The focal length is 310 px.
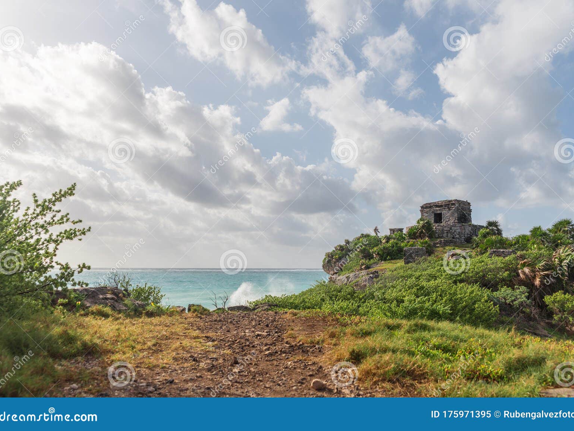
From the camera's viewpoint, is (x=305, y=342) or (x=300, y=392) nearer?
(x=300, y=392)

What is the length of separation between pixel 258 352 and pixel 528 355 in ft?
20.5

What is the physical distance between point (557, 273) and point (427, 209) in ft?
85.8

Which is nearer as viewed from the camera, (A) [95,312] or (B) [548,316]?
(A) [95,312]

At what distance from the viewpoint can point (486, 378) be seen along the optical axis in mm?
5722

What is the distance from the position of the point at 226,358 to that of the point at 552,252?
19.5 metres

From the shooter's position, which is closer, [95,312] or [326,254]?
[95,312]

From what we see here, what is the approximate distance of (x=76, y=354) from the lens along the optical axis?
686cm

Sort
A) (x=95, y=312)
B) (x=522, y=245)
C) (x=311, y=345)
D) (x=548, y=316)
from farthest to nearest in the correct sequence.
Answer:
(x=522, y=245) → (x=548, y=316) → (x=95, y=312) → (x=311, y=345)

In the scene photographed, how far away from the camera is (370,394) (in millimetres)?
5462

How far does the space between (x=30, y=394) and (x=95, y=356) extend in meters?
2.45

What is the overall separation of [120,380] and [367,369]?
4.75 m

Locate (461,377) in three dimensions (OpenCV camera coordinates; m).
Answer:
(3.23, 3.00, 5.61)

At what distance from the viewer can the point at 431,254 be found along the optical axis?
28.5 meters

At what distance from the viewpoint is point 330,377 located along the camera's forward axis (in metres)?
6.34

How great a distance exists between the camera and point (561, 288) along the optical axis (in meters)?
15.9

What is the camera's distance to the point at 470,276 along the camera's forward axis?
16219mm

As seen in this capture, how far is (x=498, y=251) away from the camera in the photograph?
65.7 ft

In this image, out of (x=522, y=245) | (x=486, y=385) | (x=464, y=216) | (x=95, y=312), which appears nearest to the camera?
(x=486, y=385)

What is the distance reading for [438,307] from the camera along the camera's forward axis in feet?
38.5

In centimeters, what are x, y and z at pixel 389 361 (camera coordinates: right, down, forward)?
(211, 303, 630)

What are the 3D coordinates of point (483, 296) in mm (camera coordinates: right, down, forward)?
(8424, 3500, 13034)
